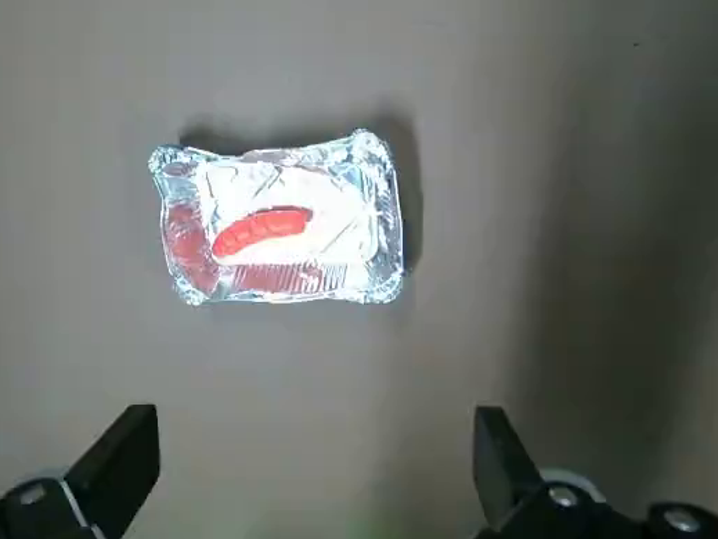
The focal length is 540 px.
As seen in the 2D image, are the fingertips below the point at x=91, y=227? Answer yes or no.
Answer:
Yes
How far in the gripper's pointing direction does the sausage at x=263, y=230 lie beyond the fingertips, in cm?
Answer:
37.0 cm
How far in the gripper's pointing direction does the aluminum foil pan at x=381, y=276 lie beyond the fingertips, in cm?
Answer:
34.5 cm
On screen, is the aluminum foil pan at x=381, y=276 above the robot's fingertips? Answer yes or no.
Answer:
Yes
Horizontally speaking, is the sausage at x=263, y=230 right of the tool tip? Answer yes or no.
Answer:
No
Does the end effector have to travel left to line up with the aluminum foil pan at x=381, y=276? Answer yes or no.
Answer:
No
